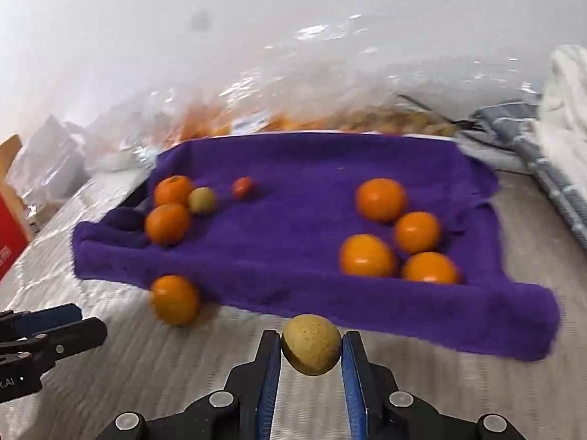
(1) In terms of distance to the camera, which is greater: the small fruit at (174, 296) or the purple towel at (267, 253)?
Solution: the purple towel
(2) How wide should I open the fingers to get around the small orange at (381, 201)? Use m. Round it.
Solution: roughly 0.04 m
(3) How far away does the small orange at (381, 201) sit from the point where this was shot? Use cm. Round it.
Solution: roughly 23 cm
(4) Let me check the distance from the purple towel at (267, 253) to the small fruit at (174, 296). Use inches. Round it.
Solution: roughly 3 in
